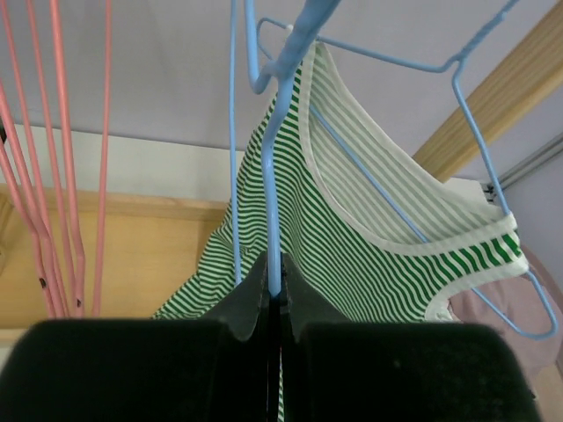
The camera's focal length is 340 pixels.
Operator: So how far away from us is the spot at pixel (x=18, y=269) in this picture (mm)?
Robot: 522 mm
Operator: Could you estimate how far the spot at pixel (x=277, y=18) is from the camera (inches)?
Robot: 19.6 in
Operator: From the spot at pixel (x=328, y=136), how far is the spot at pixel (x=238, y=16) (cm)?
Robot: 26.6 cm
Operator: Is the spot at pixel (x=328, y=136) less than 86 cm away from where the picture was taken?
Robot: yes
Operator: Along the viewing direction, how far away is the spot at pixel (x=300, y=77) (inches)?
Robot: 13.5 in
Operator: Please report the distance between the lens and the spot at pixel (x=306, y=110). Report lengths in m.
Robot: 0.361 m
